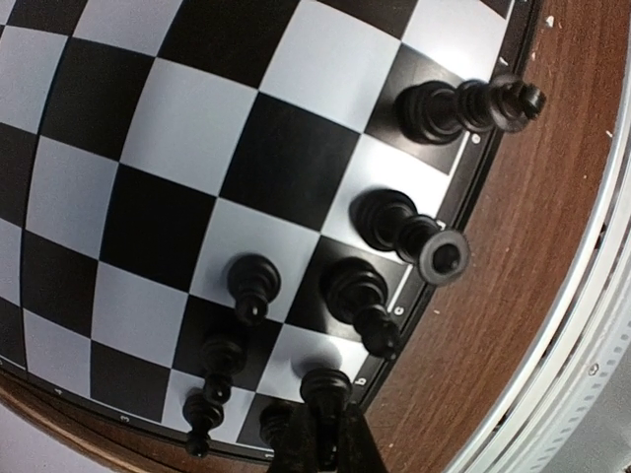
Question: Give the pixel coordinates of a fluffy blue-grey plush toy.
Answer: I don't see any fluffy blue-grey plush toy in this image.

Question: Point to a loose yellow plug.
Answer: I can't answer that: there isn't a loose yellow plug in the photo.

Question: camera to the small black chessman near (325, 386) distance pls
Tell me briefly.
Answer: Maybe 102mm.

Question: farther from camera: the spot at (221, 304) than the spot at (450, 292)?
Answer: no

